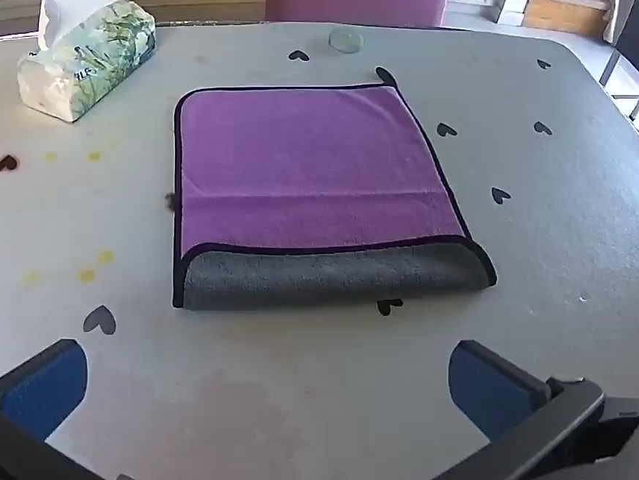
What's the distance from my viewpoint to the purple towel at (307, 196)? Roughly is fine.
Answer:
around 55 centimeters
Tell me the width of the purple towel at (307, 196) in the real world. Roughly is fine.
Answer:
around 29 centimeters
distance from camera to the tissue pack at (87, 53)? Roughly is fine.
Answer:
around 58 centimeters
